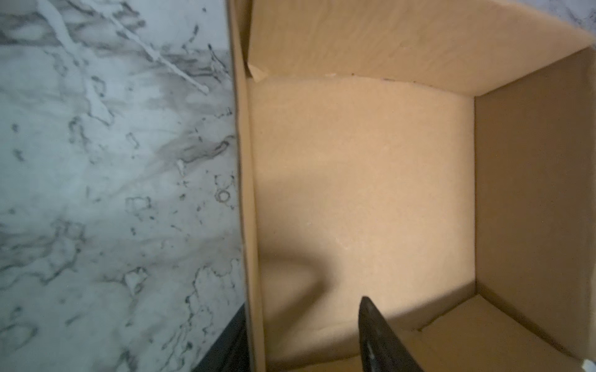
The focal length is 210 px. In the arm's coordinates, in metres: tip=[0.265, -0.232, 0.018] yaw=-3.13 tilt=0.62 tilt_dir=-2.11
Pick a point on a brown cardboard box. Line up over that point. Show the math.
Brown cardboard box: pixel (417, 120)
Where the gripper would land: (298, 301)
Gap right in the image ≈ 0.071 m
Gap up in the image ≈ 0.091 m
Image right, in the arm's axes = (cos(yaw), sin(yaw)) = (cos(-3.13), sin(-3.13)) = (-1.000, -0.012)
Image up, in the arm's axes = (-sin(yaw), cos(yaw)) = (0.012, -1.000)
Move = gap right * image right + gap up * image up = 0.071 * (-1.000, -0.012) + 0.091 * (0.012, -1.000) = (-0.070, -0.092) m
Target = tip + move = (0.265, -0.232) + (-0.070, -0.092) = (0.195, -0.324) m
Length of the move = sqrt((-0.070)^2 + (-0.092)^2) = 0.116 m
Lined up before the move (within 0.02 m)? 0.116 >= 0.02, so no
